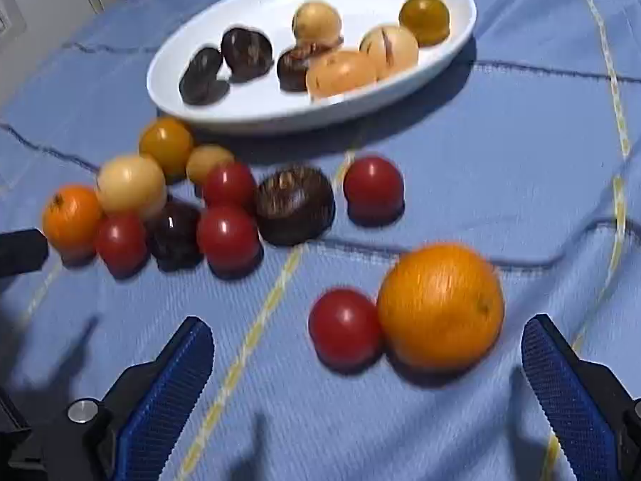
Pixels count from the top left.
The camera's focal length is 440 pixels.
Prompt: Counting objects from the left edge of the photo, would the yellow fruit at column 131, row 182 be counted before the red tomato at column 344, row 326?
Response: yes

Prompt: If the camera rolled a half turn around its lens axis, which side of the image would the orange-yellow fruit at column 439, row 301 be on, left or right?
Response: left

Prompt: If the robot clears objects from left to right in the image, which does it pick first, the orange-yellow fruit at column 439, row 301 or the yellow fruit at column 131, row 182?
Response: the yellow fruit

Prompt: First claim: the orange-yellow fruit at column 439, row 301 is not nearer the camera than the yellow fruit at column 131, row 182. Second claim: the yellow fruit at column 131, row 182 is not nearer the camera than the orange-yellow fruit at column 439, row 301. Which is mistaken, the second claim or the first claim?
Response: the first claim

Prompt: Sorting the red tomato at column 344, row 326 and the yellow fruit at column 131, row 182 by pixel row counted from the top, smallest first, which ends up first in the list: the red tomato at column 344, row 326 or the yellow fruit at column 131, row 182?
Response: the yellow fruit

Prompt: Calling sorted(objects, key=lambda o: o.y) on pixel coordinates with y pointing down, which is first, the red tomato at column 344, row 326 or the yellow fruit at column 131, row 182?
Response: the yellow fruit

